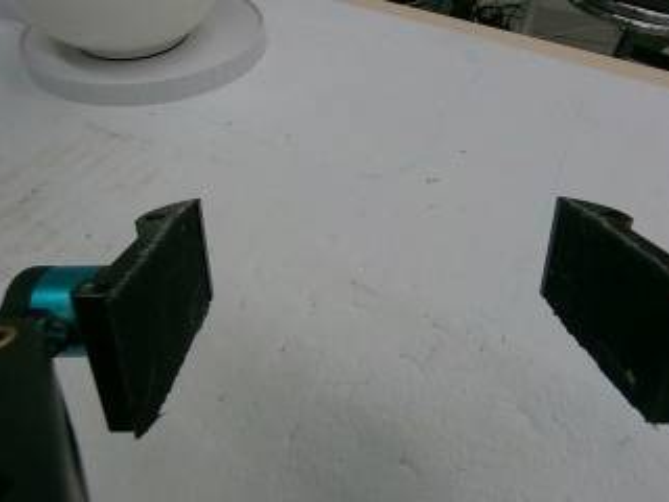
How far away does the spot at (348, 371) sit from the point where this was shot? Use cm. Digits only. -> 16.9
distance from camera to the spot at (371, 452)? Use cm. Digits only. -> 14.9
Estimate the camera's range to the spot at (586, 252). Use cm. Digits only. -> 9.2
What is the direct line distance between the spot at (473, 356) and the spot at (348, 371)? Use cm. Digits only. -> 4.9
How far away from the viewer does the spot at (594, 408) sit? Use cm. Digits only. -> 16.0
